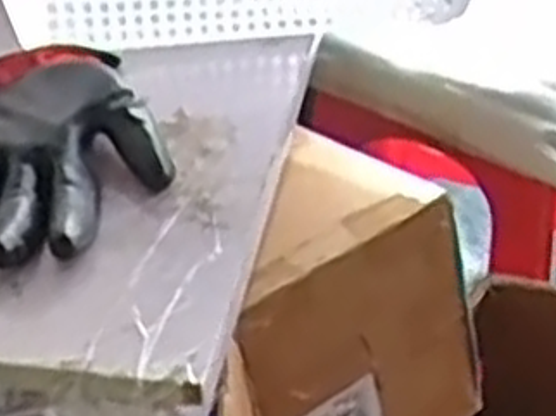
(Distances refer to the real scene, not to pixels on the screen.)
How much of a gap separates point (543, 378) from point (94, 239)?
73.7 cm

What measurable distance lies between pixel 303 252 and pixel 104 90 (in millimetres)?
207

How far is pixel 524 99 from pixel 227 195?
67.7cm

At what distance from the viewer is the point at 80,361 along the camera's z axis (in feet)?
1.843

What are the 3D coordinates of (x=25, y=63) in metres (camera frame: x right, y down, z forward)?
(-0.161, -0.093, 0.758)

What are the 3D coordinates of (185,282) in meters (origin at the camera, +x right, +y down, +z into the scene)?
(-0.047, 0.038, 0.608)

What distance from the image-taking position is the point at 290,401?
849 mm

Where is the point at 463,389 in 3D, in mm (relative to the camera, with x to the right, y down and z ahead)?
(151, 148, 960)

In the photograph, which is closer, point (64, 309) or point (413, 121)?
point (64, 309)

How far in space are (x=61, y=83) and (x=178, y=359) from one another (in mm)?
225

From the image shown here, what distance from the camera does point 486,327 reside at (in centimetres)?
125.2

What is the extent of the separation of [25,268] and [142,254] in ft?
0.197

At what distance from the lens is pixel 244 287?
0.798 m

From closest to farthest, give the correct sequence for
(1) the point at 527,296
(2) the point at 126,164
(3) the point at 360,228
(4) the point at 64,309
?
1. (4) the point at 64,309
2. (2) the point at 126,164
3. (3) the point at 360,228
4. (1) the point at 527,296

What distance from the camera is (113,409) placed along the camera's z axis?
54.5cm

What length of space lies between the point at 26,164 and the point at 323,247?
253 millimetres

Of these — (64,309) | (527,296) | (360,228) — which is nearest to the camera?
(64,309)

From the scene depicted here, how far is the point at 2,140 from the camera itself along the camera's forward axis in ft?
2.197

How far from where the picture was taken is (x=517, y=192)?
1.270 meters

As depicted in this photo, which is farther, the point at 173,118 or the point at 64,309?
the point at 173,118

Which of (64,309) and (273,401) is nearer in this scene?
(64,309)

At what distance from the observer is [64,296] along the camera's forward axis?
611mm

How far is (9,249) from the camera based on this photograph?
60.3cm
